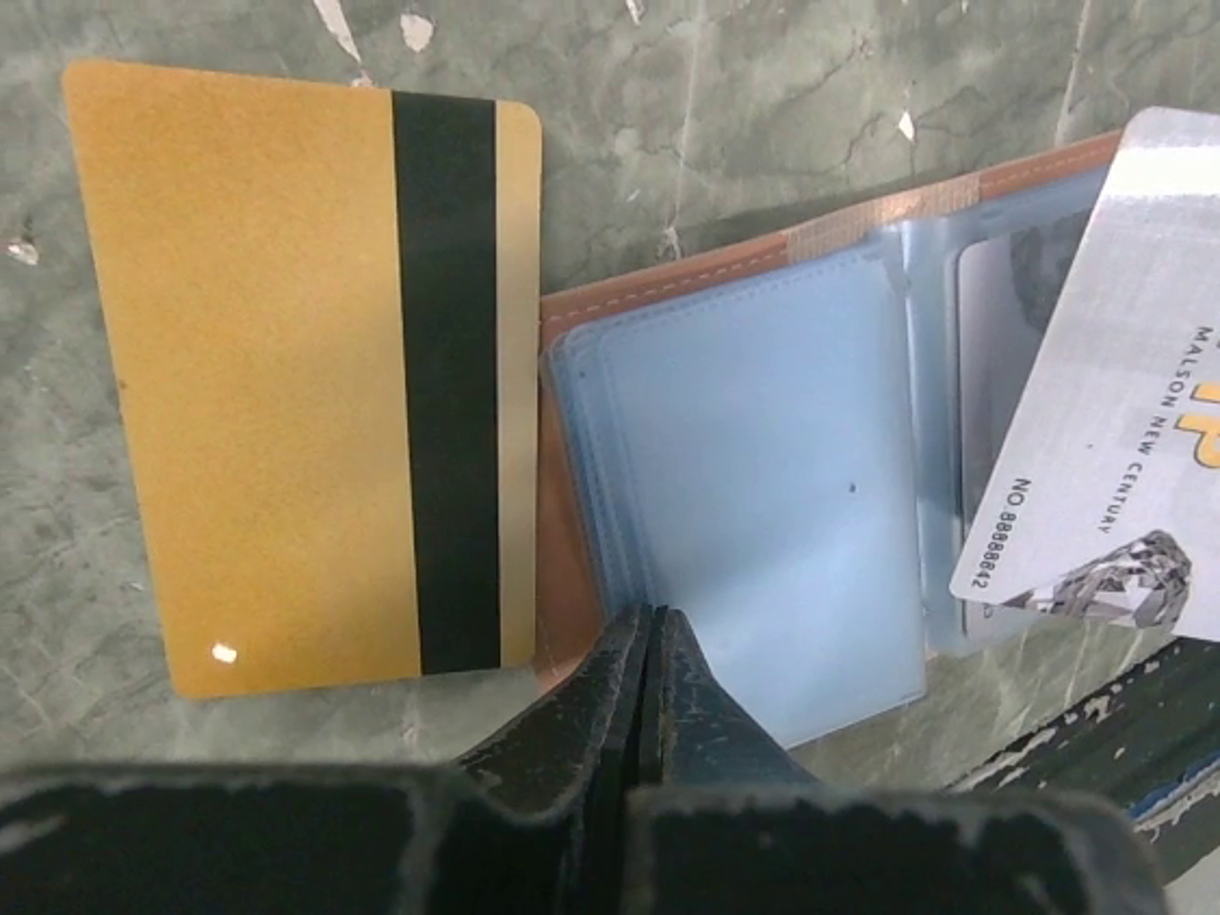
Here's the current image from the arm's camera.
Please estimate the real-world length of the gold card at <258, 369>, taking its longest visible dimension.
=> 8.5 cm
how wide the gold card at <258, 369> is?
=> 5.4 cm
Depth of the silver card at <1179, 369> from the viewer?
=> 12.5 cm
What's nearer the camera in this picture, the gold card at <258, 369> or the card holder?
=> The gold card
